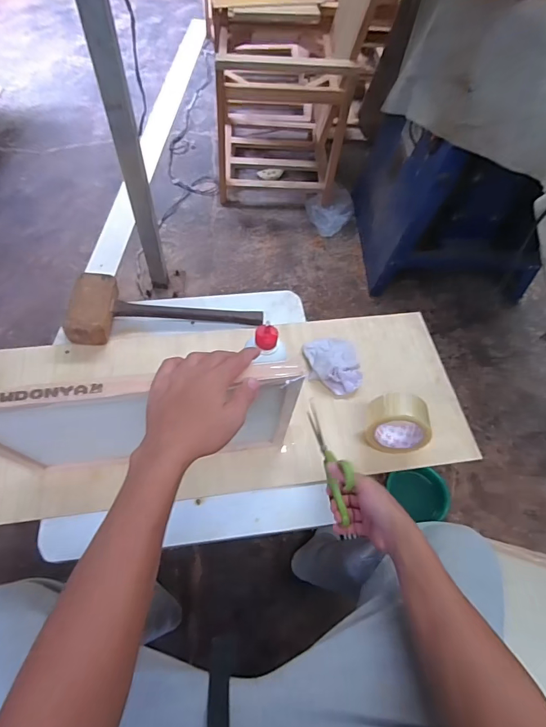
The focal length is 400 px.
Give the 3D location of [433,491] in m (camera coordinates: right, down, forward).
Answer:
(0.414, 0.335, 1.048)

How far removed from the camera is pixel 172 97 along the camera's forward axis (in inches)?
87.32

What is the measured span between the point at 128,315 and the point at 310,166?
57.15 inches

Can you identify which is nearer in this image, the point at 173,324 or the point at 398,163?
the point at 173,324

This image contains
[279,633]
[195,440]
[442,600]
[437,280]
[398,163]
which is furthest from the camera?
[437,280]

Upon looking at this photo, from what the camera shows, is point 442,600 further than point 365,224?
No

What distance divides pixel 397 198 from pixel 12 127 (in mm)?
1957

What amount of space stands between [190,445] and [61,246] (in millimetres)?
1562

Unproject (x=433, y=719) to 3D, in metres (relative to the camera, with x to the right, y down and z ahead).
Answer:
(0.172, 0.384, 0.424)

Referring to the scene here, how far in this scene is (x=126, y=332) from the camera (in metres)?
0.82

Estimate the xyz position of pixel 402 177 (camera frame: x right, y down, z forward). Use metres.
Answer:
(0.411, -0.593, 1.334)

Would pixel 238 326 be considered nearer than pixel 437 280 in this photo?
Yes

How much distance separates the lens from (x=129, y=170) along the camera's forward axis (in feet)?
3.48

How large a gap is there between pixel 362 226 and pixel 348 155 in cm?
73.5

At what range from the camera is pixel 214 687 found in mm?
449

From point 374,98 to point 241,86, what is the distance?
0.76 meters

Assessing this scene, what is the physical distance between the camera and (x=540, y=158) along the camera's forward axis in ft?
2.83

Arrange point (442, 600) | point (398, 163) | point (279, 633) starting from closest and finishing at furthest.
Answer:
point (442, 600), point (279, 633), point (398, 163)

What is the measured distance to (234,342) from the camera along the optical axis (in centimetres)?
80.6

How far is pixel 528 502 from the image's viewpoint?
1.17m

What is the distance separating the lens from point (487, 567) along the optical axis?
57.6 cm

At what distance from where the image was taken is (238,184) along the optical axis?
1782mm

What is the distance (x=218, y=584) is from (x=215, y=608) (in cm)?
5.2
